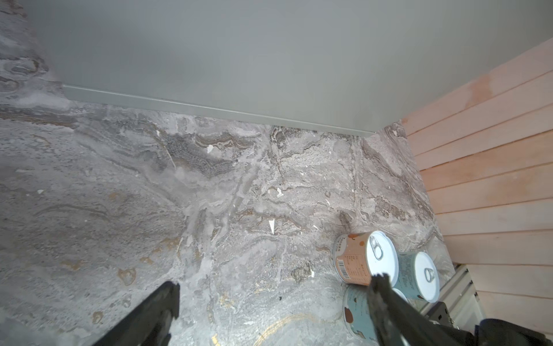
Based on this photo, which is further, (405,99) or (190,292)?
(405,99)

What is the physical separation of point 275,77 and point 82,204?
23.0cm

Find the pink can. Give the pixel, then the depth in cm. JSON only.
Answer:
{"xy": [356, 260], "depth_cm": 28.2}

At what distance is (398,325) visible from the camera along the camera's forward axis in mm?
72

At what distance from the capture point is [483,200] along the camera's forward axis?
0.53m

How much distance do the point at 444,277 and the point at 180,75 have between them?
68.7 cm

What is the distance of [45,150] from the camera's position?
0.18m

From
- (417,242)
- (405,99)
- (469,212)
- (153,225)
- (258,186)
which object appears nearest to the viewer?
(153,225)

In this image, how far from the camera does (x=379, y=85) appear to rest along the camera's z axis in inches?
11.14

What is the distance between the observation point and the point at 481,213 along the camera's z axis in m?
0.54

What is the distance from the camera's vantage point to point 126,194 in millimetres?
201

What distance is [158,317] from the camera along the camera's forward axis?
7.8 cm

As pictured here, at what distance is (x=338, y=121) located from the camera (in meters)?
0.37

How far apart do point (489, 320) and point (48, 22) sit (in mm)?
633

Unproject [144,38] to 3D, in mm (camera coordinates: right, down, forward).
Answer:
(-103, -106, 157)

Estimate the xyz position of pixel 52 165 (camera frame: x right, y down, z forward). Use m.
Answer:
(-0.202, -0.011, 0.179)

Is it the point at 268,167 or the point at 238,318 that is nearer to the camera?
the point at 238,318

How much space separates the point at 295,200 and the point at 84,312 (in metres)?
0.26
